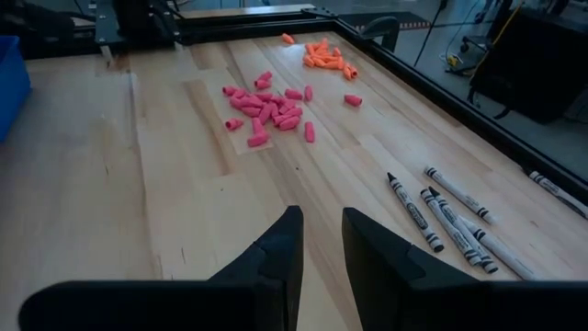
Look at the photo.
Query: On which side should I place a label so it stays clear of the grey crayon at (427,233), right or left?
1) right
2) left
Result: 2)
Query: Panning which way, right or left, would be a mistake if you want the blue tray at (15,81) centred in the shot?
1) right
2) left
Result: 1)
